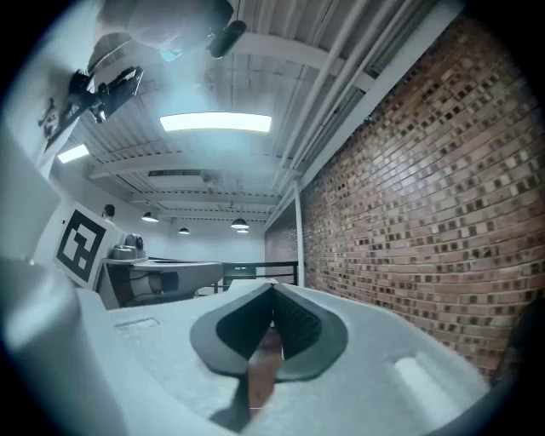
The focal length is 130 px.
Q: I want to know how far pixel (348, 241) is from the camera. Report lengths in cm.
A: 135.0 centimetres
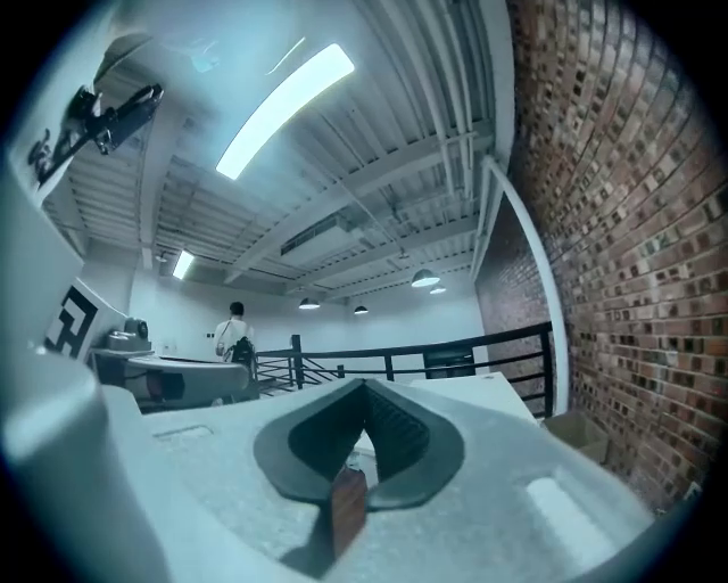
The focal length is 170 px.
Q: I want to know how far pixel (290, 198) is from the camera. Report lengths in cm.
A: 207.4 centimetres
